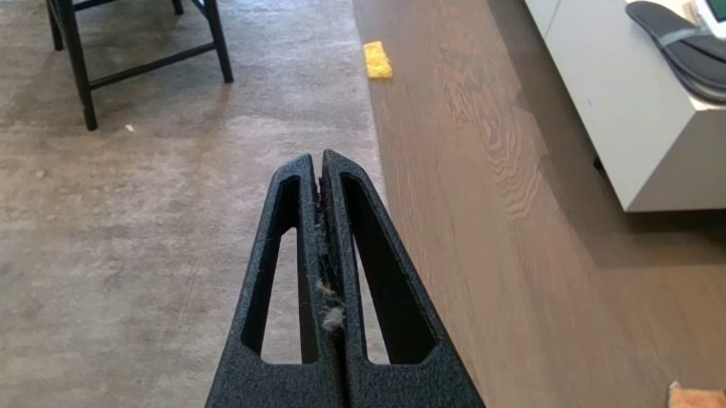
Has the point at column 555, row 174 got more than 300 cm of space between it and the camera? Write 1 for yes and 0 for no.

0

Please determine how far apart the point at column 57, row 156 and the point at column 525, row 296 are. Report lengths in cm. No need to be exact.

115 cm

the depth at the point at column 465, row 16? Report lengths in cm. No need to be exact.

199 cm

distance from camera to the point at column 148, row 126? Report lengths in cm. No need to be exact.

157 cm

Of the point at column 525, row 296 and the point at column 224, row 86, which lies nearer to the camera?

The point at column 525, row 296

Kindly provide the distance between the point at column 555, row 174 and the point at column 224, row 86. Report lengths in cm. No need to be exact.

88 cm

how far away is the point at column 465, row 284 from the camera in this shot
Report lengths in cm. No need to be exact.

138 cm

